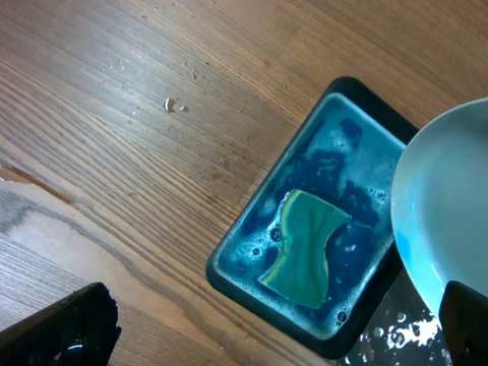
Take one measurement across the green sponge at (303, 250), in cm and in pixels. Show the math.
Physical size ≈ 12.1 cm
Opposite edges: (288, 299), (321, 198)
Apparent size = √((321 − 288)² + (299 − 198)²) = 106 px
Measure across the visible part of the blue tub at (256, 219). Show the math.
Physical size ≈ 29.3 cm
Opposite edges: (267, 321), (407, 121)
Apparent size = √((407 − 267)² + (321 − 121)²) = 244 px
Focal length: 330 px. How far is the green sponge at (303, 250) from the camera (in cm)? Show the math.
Depth = focal length × physical size ÷ apparent size = 330 × 12.1 ÷ 106 = 37.7 cm
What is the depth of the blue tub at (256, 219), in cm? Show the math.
Depth = focal length × physical size ÷ apparent size = 330 × 29.3 ÷ 244 = 39.6 cm
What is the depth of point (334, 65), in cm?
39.9
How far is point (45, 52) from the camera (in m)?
0.343
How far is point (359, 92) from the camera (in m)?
0.400
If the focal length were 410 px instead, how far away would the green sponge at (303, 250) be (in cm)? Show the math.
Depth = focal length × physical size ÷ apparent size = 410 × 12.1 ÷ 106 = 46.8 cm
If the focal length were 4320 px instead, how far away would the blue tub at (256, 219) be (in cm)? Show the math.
Depth = focal length × physical size ÷ apparent size = 4320 × 29.3 ÷ 244 = 518.8 cm
